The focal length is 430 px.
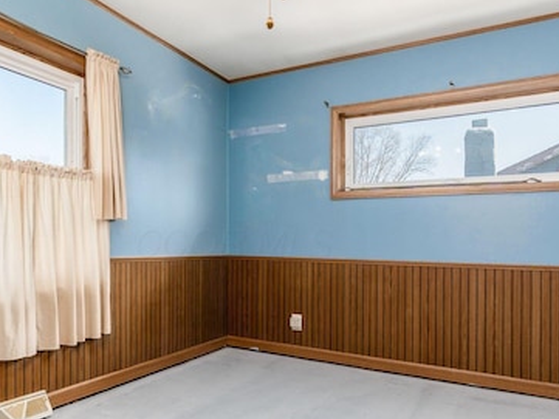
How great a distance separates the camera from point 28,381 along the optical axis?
229cm

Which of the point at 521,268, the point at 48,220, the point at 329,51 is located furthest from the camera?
the point at 329,51

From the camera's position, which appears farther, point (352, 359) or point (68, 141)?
point (352, 359)

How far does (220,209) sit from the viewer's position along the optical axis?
417cm

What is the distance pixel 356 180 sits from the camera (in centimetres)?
383

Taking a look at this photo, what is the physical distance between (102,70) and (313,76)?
1872 mm

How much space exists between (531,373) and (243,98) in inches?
128

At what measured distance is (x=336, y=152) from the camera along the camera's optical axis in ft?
12.6

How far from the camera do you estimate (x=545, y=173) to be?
3219 mm

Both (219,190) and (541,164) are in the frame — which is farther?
(219,190)

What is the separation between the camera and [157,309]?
330 cm

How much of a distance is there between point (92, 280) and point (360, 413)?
185 cm

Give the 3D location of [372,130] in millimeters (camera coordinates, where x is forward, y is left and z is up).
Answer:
(3827, -759, 650)

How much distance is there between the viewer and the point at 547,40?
10.6 ft

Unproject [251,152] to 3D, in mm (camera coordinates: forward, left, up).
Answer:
(4202, 288, 536)

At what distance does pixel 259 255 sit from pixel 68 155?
1.94m

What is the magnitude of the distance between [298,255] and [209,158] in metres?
1.21

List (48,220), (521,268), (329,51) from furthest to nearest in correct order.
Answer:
(329,51)
(521,268)
(48,220)

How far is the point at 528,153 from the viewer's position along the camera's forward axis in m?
3.31

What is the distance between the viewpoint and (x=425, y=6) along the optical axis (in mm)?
3107

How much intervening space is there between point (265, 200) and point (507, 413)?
8.03 ft

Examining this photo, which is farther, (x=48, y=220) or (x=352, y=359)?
(x=352, y=359)

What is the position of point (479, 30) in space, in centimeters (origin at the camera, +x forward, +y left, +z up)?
(340, -141, 127)
